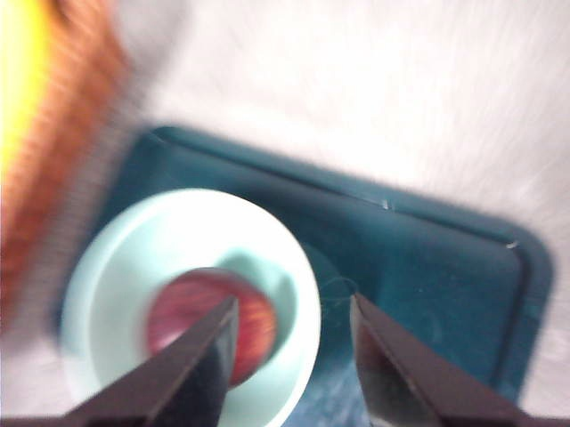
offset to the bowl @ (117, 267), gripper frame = Left 93 millimetres, down 32 millimetres, forward 84 millimetres
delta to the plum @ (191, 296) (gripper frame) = Left 48 millimetres, down 33 millimetres, forward 58 millimetres
